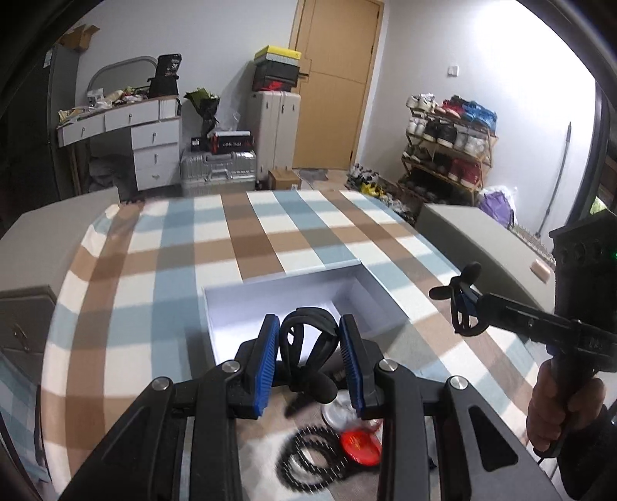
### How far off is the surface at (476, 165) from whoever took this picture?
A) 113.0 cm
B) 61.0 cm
A)

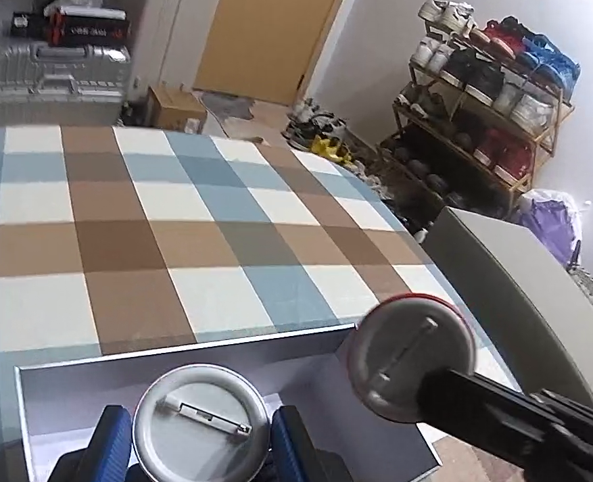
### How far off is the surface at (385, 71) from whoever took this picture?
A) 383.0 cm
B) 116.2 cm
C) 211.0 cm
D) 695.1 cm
C)

